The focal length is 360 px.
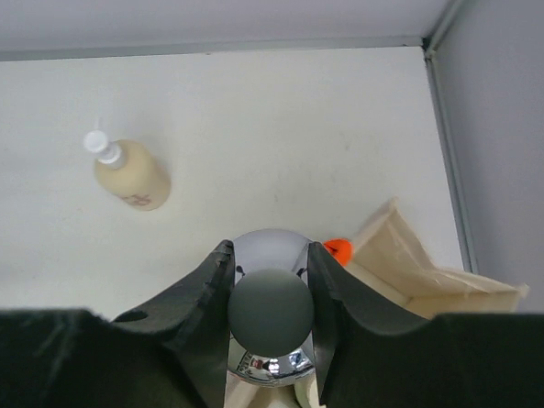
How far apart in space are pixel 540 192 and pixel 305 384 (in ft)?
1.22

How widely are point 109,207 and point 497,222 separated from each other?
604mm

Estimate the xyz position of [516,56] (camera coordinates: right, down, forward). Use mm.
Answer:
(328, -198, 470)

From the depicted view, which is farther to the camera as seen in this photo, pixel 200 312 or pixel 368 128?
pixel 368 128

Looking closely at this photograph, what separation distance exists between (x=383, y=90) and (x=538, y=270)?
374 mm

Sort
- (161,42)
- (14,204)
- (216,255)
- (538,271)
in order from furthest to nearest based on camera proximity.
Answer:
1. (161,42)
2. (14,204)
3. (538,271)
4. (216,255)

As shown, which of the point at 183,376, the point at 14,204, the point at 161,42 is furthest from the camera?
the point at 161,42

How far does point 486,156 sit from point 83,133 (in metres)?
0.66

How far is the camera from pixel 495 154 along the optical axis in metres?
0.52

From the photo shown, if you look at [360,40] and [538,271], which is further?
[360,40]

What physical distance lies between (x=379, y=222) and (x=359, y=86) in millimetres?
394

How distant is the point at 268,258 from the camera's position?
0.435 ft

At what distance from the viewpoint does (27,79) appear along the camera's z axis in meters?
0.64

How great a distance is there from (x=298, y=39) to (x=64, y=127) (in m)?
0.45

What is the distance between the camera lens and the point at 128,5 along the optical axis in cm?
57.5

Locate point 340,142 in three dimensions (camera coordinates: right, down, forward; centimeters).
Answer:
(11.8, -10.5, 61.2)

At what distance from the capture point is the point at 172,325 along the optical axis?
0.199 ft

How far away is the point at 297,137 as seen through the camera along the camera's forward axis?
24.15 inches

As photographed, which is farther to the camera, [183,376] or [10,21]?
[10,21]

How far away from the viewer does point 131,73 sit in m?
0.65

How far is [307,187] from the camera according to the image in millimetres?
590

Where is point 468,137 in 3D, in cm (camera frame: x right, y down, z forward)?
(33.0, -11.1, 59.2)

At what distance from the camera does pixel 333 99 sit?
63.3 centimetres
